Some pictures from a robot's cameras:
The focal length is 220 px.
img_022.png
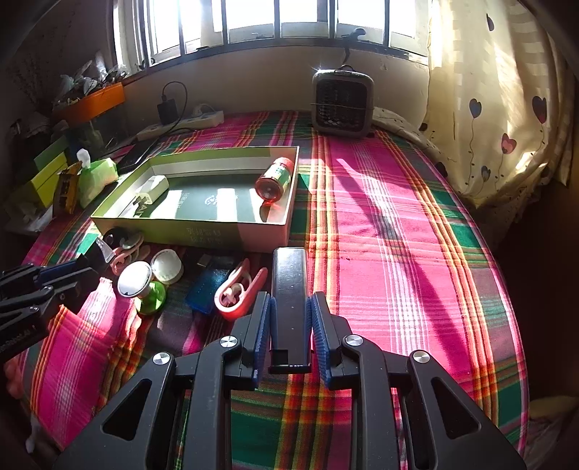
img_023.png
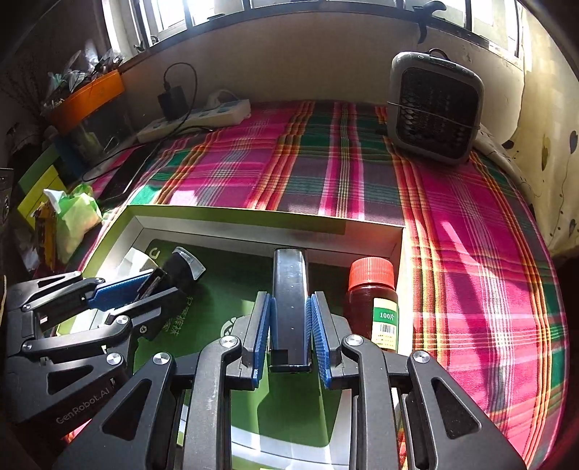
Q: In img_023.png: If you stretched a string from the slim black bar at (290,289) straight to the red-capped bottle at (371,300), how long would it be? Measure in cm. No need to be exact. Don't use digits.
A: five centimetres
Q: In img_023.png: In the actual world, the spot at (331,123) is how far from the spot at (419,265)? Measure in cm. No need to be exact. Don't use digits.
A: twenty-five centimetres
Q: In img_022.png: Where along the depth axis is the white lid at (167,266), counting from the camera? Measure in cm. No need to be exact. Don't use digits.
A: seventeen centimetres
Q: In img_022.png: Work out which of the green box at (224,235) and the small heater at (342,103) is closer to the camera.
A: the green box
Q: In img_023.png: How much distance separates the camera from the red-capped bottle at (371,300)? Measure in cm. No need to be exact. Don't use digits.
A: ten centimetres
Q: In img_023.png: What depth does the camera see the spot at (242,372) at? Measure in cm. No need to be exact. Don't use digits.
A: seven centimetres
